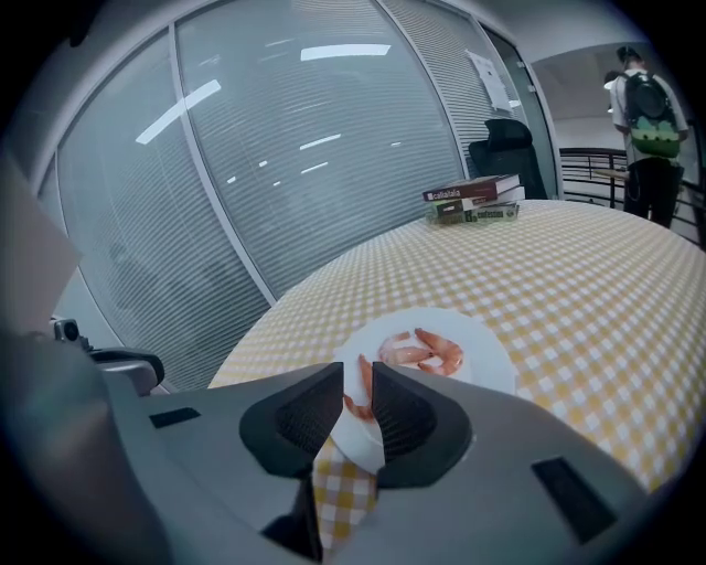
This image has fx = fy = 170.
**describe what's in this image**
A gripper is over a white plate of shrimp on a table with a yellow and white checked cloth, with stacked books, a dark chair, glass partitions with blinds and a person wearing a backpack in the background.

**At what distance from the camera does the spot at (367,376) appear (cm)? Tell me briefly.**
Approximately 13.3 cm.

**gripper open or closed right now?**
Slightly open

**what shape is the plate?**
The plate is round.

